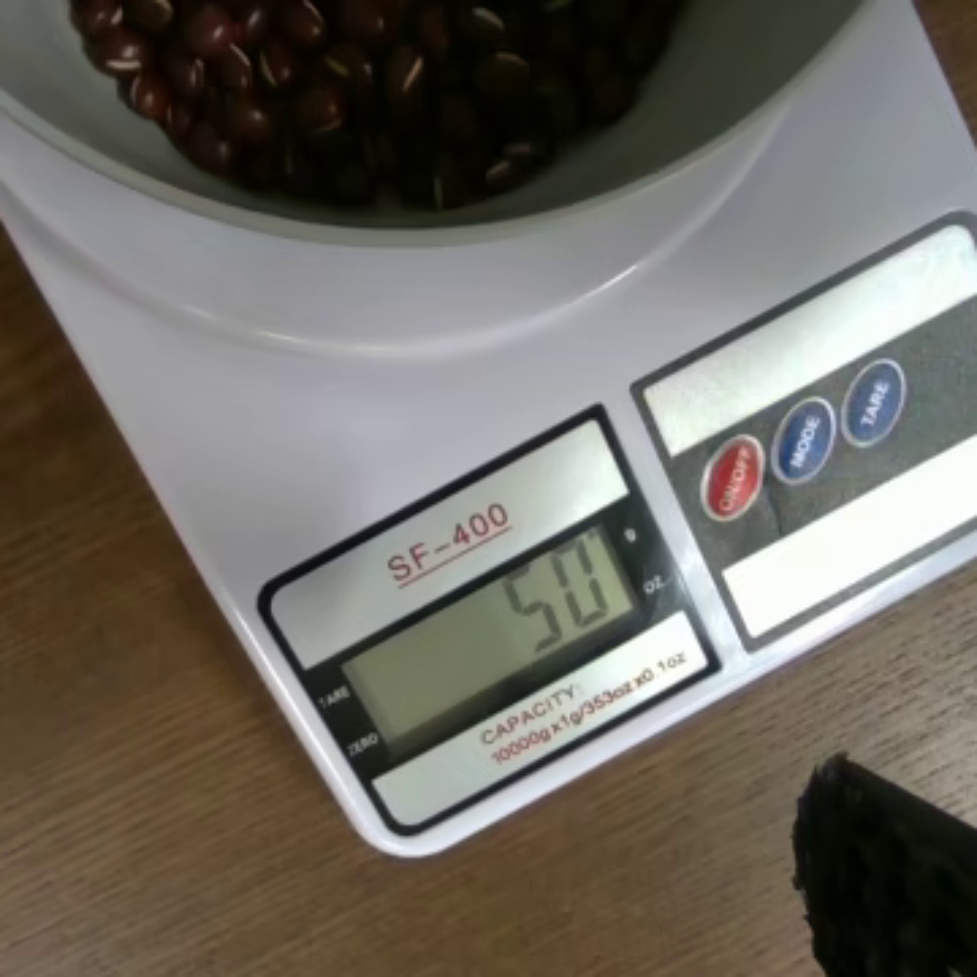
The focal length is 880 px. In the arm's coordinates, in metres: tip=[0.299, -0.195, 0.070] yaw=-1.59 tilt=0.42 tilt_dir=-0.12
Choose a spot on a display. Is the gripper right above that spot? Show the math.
Display: pixel (535, 611)
Spot straight below the gripper: (379, 667)
Error right in the picture ~ 0.027 m
Error up in the picture ~ 0.010 m
Picture right, in the arm's axes = (cos(yaw), sin(yaw)) = (cos(-1.59), sin(-1.59)) = (-0.019, -1.000)
Picture up, in the arm's axes = (-sin(yaw), cos(yaw)) = (1.000, -0.019)
Move = error right * picture right + error up * picture up = 0.027 * (-0.019, -1.000) + 0.010 * (1.000, -0.019) = (0.009, -0.027) m
New position = tip + move = (0.299, -0.195) + (0.009, -0.027) = (0.308, -0.222) m
Distance to move = sqrt(0.009**2 + (-0.027)**2) = 0.028 m
Lined up (within 0.02 m)? 0.028 >= 0.02, so no
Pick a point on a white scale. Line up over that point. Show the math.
White scale: pixel (565, 460)
Spot straight below the gripper: (379, 667)
Error right in the picture ~ 0.031 m
Error up in the picture ~ 0.037 m
Picture right, in the arm's axes = (cos(yaw), sin(yaw)) = (cos(-1.59), sin(-1.59)) = (-0.019, -1.000)
Picture up, in the arm's axes = (-sin(yaw), cos(yaw)) = (1.000, -0.019)
Move = error right * picture right + error up * picture up = 0.031 * (-0.019, -1.000) + 0.037 * (1.000, -0.019) = (0.036, -0.032) m
New position = tip + move = (0.299, -0.195) + (0.036, -0.032) = (0.335, -0.227) m
Distance to move = sqrt(0.036**2 + (-0.032)**2) = 0.048 m
Lined up before the move (within 0.02 m)? 0.048 >= 0.02, so no
